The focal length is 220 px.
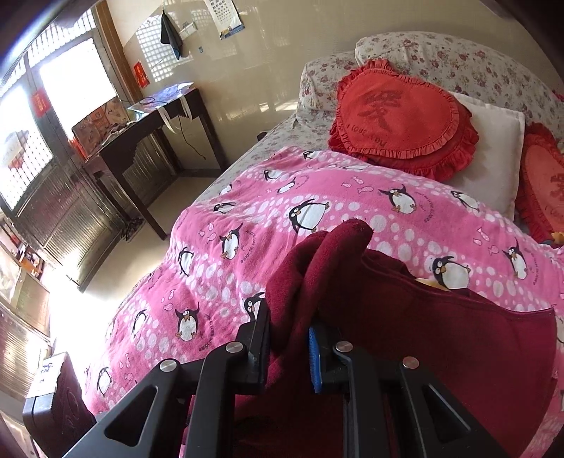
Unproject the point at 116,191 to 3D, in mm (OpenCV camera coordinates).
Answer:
(-1566, -555, 1534)

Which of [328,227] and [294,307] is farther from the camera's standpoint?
[328,227]

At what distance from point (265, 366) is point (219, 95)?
5.318ft

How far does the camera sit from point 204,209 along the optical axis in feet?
1.296

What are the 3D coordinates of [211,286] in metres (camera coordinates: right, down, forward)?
(-0.103, 0.052, 0.297)

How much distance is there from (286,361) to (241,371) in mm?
34

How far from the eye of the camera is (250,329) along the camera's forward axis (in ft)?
0.303

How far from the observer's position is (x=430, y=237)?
213 mm

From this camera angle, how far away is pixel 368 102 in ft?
1.483

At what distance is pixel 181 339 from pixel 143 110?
59.33 inches

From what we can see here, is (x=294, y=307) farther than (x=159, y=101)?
No

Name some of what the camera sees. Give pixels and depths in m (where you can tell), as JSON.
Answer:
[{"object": "white pillow", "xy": [494, 148]}, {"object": "dark wooden table", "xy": [130, 138], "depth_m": 0.930}, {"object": "pink penguin blanket", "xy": [246, 225], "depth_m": 0.319}, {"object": "garment", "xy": [440, 338], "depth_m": 0.140}, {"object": "red heart-shaped cushion", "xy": [398, 116], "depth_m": 0.397}]

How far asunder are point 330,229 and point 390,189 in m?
0.101

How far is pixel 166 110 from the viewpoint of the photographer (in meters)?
1.038

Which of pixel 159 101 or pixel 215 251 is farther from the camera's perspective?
pixel 159 101

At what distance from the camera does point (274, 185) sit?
42.4 cm

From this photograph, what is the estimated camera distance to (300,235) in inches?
10.47

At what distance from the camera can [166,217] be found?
1.615m
